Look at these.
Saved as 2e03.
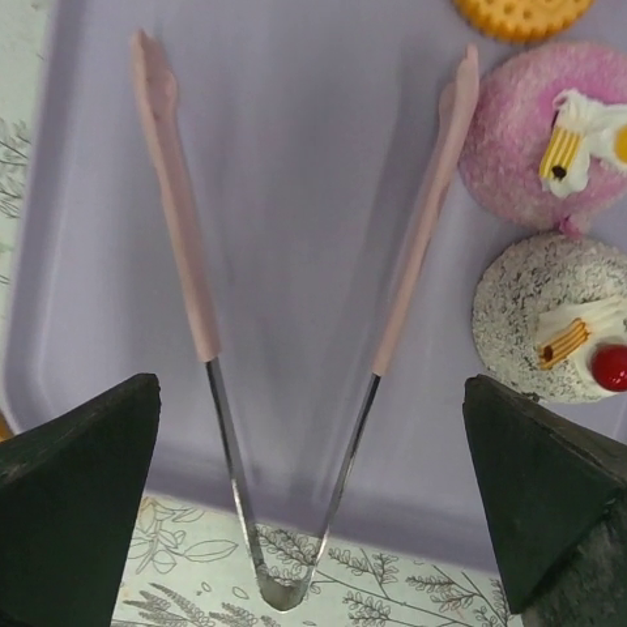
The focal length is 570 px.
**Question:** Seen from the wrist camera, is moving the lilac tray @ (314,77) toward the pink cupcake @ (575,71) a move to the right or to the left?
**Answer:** Right.

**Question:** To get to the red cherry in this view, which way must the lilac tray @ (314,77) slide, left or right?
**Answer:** Right.

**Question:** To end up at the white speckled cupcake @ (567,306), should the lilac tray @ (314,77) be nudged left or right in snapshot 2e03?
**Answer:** Right.

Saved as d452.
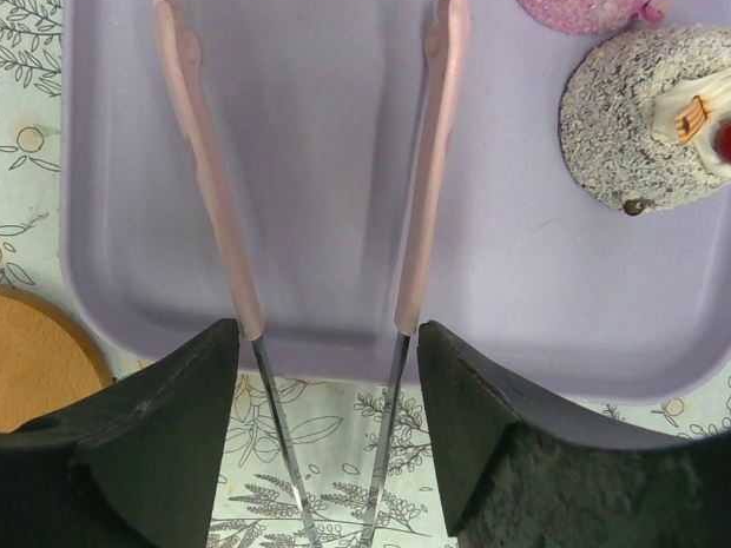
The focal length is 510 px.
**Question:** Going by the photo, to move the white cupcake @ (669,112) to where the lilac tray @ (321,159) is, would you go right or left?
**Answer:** Left.

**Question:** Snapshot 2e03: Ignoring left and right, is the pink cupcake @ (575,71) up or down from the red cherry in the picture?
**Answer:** Up.

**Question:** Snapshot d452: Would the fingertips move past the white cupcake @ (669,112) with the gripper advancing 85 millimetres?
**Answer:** Yep.

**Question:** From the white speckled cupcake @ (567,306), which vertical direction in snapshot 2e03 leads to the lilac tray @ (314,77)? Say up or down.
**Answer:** Up.

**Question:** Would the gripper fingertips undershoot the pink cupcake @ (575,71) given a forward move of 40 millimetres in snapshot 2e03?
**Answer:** Yep.

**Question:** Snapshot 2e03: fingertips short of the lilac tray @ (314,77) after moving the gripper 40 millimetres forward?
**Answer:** Yep.

